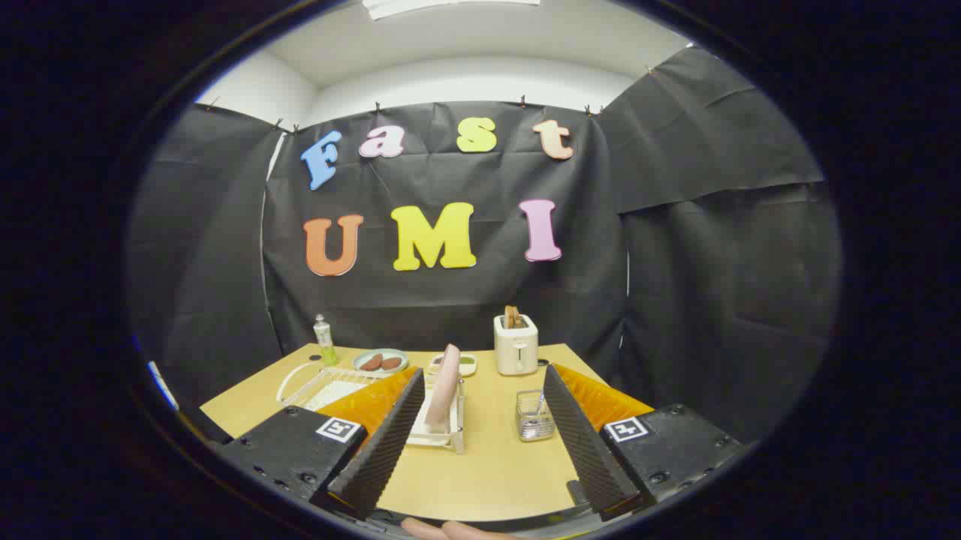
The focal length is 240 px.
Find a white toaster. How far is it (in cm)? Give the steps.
Pixel: (516, 343)
Endpoints: (494, 345), (537, 344)
Span in pixels = √((537 - 494)² + (345 - 344)²) = 43 px
Actual span ≈ 12.2 cm
Distance = focal length · actual span / span in pixels = 240 · 12.2 / 43 = 68.1 cm
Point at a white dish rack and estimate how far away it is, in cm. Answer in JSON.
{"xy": [446, 437], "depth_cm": 34.5}
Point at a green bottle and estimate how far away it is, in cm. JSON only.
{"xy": [324, 341], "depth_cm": 66.5}
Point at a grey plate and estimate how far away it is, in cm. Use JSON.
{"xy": [381, 361], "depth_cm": 72.3}
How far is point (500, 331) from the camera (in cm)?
67.3
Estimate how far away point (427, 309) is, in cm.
96.5
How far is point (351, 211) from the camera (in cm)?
90.3
